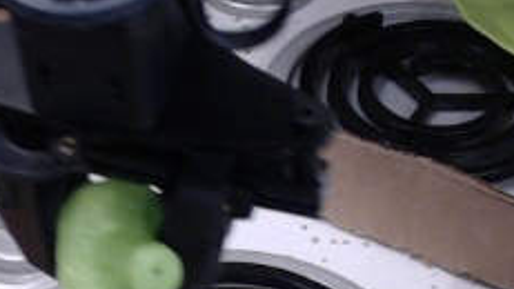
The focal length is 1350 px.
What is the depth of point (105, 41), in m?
0.271
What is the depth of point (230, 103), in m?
0.295
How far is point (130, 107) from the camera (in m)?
0.287
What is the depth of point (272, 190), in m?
0.307
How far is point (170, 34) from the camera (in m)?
0.292
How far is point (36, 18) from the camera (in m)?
0.259
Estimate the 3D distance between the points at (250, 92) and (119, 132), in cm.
3.0
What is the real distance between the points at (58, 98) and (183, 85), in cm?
2.8
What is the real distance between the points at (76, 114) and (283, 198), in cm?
5.2
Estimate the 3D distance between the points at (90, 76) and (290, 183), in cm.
5.4
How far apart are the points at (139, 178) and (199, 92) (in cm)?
3.1
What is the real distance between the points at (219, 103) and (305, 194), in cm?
2.9
